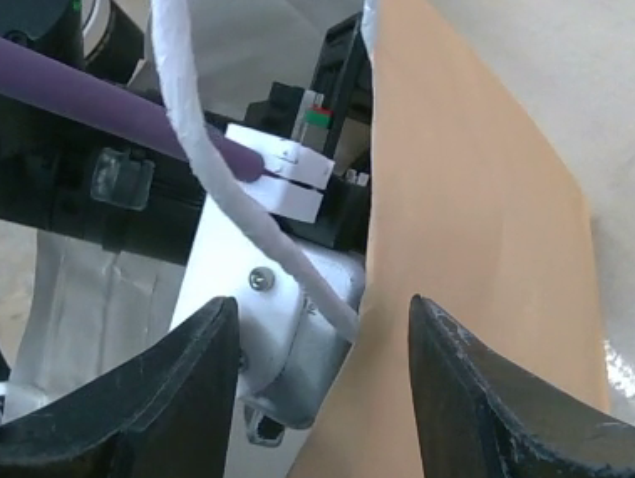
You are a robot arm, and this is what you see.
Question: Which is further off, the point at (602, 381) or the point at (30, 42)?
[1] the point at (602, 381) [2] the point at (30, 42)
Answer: 1

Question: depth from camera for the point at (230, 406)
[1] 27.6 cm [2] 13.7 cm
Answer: 2

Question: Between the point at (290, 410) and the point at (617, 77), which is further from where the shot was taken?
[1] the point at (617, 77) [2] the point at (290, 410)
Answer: 1

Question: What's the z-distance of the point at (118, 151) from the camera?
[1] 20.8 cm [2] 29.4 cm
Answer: 1

